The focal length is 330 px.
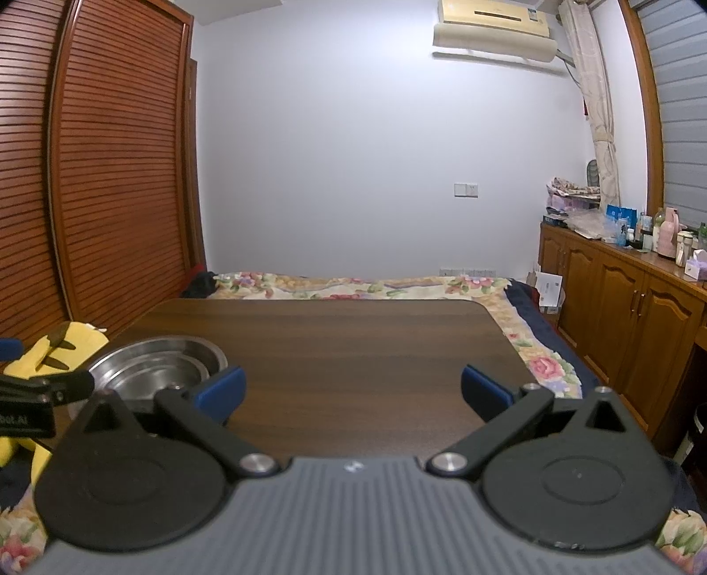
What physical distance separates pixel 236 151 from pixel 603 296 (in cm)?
247.5

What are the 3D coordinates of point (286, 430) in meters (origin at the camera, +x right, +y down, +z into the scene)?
(-0.070, 0.138, 0.296)

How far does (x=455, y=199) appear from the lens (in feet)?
6.78

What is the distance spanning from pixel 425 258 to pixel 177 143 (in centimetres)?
168.6

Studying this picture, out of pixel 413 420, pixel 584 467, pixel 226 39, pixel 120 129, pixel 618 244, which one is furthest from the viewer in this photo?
pixel 226 39

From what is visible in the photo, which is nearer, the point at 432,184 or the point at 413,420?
the point at 413,420

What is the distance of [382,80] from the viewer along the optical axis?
6.094 ft

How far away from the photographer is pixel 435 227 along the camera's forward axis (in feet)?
7.01

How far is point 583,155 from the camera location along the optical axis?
1821 millimetres

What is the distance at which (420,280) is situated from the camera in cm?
152.0

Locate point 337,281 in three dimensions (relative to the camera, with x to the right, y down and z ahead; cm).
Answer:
(-9.3, -3.9, 155.2)

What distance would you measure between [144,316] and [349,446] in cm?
51.8

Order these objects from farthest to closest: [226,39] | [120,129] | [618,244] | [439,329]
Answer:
[226,39] → [618,244] → [120,129] → [439,329]

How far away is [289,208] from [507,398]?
2243 millimetres

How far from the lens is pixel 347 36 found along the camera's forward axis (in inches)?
69.40

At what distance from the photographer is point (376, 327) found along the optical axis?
513 millimetres

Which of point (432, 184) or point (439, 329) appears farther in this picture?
point (432, 184)

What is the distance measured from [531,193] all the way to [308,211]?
5.160 ft

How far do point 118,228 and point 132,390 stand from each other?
88.9cm

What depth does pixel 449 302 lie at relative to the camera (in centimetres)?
59.9

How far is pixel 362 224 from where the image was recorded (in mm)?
2182

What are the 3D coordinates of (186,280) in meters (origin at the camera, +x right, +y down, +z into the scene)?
(-0.760, -0.043, 1.316)

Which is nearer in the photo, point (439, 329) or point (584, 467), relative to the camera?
point (584, 467)
